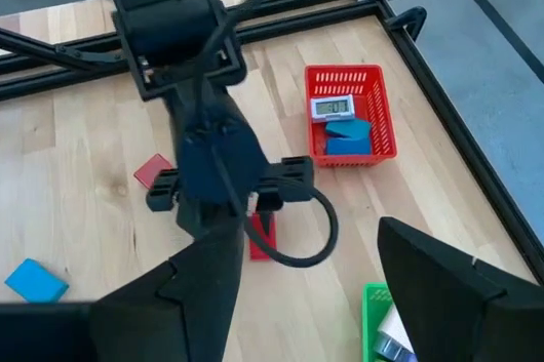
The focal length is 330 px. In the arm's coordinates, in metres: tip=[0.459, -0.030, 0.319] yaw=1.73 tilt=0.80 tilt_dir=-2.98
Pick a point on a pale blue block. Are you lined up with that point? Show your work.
Pale blue block: pixel (31, 280)
Where the gripper would land if lowered straight down: (293, 305)
Error right in the image ≈ -0.317 m
Error up in the image ≈ 0.026 m
Image right, in the arm's axes = (cos(yaw), sin(yaw)) = (cos(1.73), sin(1.73)) = (-0.159, 0.987)
Image up, in the arm's axes = (-sin(yaw), cos(yaw)) = (-0.987, -0.159)
Move = error right × image right + error up × image up = -0.317 × (-0.159, 0.987) + 0.026 × (-0.987, -0.159) = (0.025, -0.317) m
Target = tip + move = (0.459, -0.030) + (0.025, -0.317) = (0.484, -0.347) m
Distance to move = √(0.025² + (-0.317)²) = 0.318 m
Lined up (within 0.02 m)? 0.318 ≥ 0.02, so no
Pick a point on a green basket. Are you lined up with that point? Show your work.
Green basket: pixel (378, 299)
Where the gripper would land if lowered straight down: (293, 305)
Error right in the image ≈ 0.099 m
Error up in the image ≈ 0.005 m
Image right, in the arm's axes = (cos(yaw), sin(yaw)) = (cos(1.73), sin(1.73)) = (-0.159, 0.987)
Image up, in the arm's axes = (-sin(yaw), cos(yaw)) = (-0.987, -0.159)
Move = error right × image right + error up × image up = 0.099 × (-0.159, 0.987) + 0.005 × (-0.987, -0.159) = (-0.021, 0.097) m
Target = tip + move = (0.459, -0.030) + (-0.021, 0.097) = (0.438, 0.067) m
Distance to move = √((-0.021)² + 0.097²) = 0.099 m
Lined up (within 0.02 m)? 0.099 ≥ 0.02, so no
